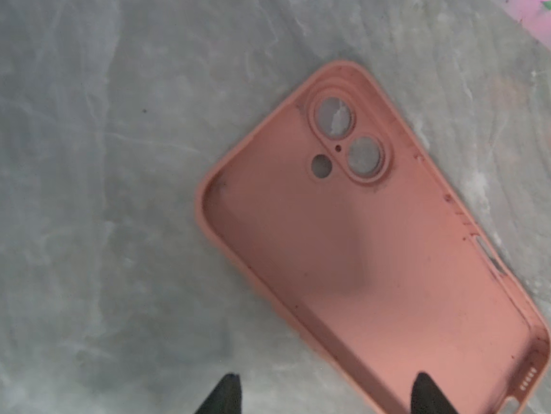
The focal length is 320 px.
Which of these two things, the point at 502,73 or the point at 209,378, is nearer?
the point at 209,378

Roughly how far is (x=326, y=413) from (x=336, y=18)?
13.8 centimetres

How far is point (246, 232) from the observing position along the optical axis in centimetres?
11.1

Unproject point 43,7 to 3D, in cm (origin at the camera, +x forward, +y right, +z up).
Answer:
(10.7, -6.6, 5.5)

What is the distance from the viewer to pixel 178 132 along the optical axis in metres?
0.11

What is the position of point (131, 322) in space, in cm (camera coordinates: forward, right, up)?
(10.7, -4.3, -3.3)

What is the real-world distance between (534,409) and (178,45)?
20.5 cm

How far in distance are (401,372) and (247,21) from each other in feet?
0.44

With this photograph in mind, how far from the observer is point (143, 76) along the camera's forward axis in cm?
11.0

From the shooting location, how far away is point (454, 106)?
12.7 centimetres

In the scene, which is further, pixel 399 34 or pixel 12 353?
pixel 399 34

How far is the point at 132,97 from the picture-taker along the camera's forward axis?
109 millimetres

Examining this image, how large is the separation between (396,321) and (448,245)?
36mm

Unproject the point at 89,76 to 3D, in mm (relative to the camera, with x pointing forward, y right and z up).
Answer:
(108, -55, 37)

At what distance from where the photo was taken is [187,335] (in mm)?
109

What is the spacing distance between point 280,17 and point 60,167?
8.4cm

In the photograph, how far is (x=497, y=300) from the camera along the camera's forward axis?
0.407 ft

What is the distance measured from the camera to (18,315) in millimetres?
104

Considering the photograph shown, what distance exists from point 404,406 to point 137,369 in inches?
3.79

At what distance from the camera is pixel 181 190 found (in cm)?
11.0
